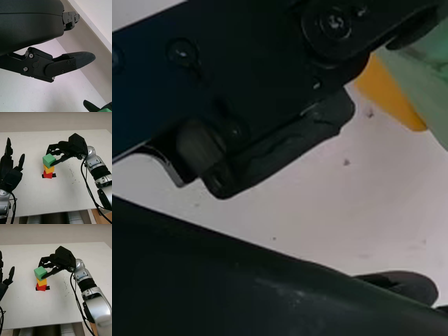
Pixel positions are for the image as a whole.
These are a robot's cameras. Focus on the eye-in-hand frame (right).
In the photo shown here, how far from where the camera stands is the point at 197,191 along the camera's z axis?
0.891ft

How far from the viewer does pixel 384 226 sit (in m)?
0.31

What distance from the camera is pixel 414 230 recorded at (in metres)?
0.32

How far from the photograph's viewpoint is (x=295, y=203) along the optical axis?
290 millimetres

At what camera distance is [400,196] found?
1.005 ft

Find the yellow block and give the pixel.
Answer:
(391, 93)

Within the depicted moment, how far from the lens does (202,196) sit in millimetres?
274

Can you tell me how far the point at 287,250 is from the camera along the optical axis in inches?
11.79
